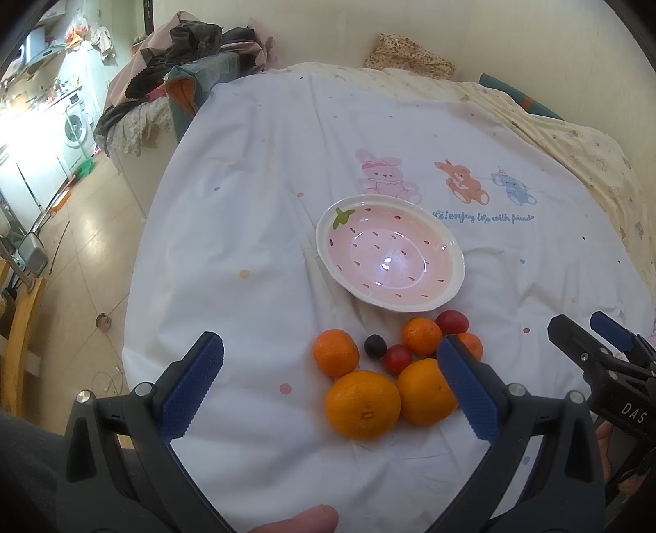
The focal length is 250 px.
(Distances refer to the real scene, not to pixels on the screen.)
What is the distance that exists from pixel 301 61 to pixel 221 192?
53.04 inches

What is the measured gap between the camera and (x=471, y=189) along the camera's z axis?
43.5 cm

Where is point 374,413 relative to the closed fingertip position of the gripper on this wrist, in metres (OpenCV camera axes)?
(0.035, 0.081, 0.038)

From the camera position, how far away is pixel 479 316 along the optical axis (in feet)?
0.895

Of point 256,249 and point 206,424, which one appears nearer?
point 206,424

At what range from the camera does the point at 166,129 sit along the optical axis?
0.536 metres

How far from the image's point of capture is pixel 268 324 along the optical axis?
0.775 ft

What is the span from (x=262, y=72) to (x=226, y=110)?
0.559 m

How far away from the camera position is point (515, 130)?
67.7 centimetres

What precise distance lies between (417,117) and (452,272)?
1.842 feet

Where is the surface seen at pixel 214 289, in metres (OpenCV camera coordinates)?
(-0.120, 0.027, 0.245)

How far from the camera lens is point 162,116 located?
0.499 metres

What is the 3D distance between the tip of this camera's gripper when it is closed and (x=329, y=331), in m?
0.096

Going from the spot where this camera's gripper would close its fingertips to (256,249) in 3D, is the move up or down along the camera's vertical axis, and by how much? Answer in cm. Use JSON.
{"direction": "up", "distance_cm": 5.1}

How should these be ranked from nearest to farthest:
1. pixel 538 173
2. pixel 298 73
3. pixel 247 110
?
pixel 247 110
pixel 538 173
pixel 298 73

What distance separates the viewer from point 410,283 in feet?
1.000

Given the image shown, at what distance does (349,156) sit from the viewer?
0.457 metres

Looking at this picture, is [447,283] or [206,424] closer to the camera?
[206,424]

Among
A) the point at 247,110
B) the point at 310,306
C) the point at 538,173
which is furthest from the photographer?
the point at 538,173

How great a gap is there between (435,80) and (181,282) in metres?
1.432

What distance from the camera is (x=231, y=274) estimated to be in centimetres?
25.6

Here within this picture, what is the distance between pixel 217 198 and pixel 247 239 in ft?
0.337

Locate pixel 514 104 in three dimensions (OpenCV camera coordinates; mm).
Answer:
(908, -779, 800)

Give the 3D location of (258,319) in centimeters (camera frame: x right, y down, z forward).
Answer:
(-6.9, 5.5, 23.7)

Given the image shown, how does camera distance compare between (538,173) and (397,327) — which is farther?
(538,173)

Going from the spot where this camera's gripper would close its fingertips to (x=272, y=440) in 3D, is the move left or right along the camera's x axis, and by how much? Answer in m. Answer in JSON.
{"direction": "left", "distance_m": 0.047}

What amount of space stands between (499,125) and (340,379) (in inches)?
37.10
